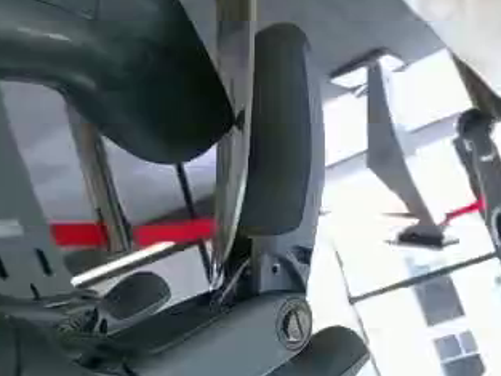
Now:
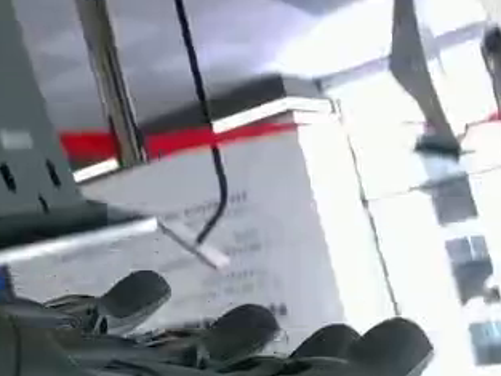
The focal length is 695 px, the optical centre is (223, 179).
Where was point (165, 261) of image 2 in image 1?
hidden
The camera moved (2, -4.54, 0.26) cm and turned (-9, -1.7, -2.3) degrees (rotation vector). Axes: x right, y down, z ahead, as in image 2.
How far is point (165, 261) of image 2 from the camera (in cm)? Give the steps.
Same point in image 1: hidden, so can't triangulate
Depth ≈ 599.1 cm
